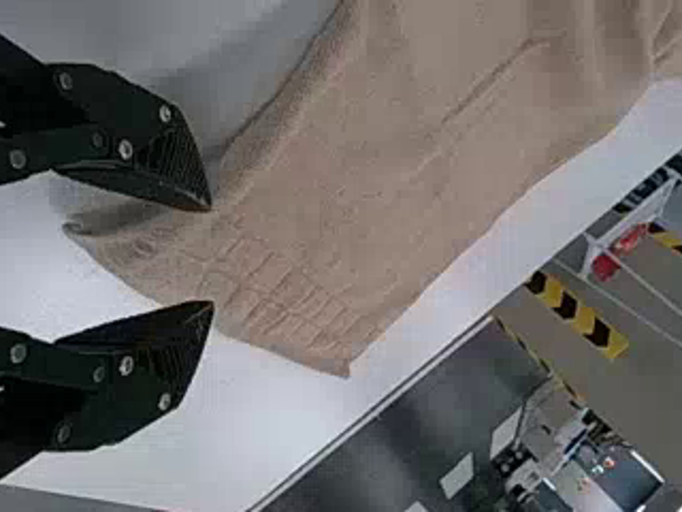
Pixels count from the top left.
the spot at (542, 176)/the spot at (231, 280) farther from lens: The spot at (542, 176).
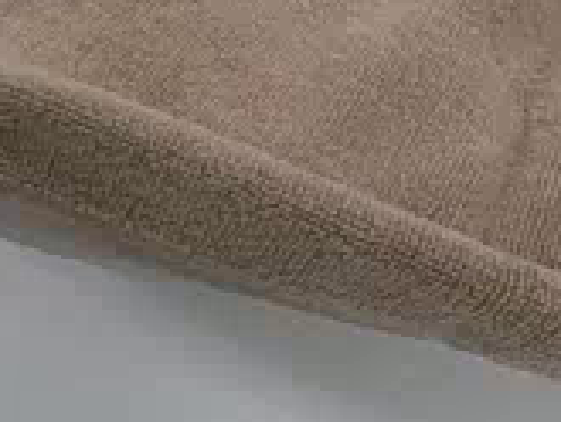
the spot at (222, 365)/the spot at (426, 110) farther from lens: The spot at (426, 110).
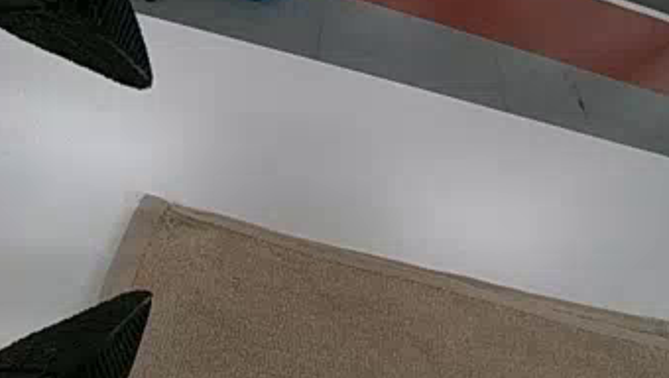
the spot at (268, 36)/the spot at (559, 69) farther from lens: The spot at (559, 69).
